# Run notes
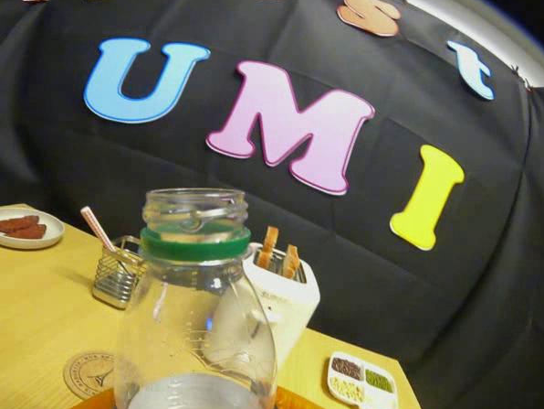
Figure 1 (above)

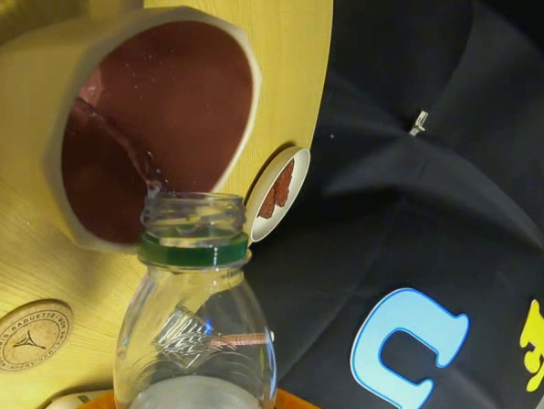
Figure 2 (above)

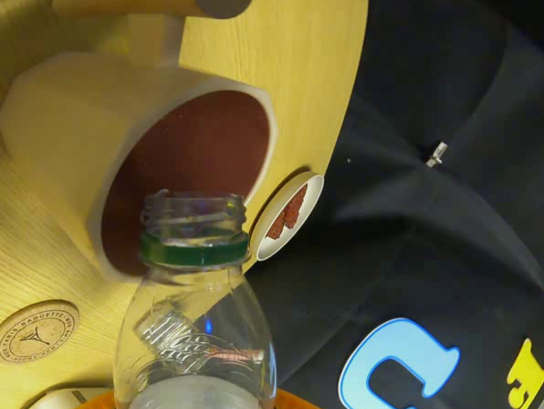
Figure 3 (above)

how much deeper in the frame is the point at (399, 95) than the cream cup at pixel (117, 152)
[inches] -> Approx. 30.3 inches
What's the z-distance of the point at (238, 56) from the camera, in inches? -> Approx. 9.2 inches
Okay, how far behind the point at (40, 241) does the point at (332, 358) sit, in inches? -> Approx. 15.8 inches
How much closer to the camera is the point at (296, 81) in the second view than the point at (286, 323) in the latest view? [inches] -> 5.7 inches
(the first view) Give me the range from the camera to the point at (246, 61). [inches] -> Approx. 26.8 inches
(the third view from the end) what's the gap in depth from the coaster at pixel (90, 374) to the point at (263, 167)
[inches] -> Approx. 17.4 inches
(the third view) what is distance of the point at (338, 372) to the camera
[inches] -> Approx. 21.1 inches
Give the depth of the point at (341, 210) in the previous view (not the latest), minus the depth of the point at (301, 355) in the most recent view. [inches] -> 8.2 inches
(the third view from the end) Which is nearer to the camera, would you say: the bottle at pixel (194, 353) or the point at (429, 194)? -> The bottle at pixel (194, 353)
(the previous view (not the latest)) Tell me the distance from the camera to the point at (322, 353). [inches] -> Approx. 21.2 inches
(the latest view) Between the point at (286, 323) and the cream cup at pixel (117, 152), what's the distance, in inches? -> Approx. 24.4 inches
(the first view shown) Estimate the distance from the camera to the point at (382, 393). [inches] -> Approx. 15.6 inches
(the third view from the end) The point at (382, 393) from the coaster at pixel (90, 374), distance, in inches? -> Approx. 18.4 inches
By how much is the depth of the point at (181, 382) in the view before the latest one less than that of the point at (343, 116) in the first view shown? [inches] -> 24.4 inches
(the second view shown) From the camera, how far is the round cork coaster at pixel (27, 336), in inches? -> Approx. 6.1 inches
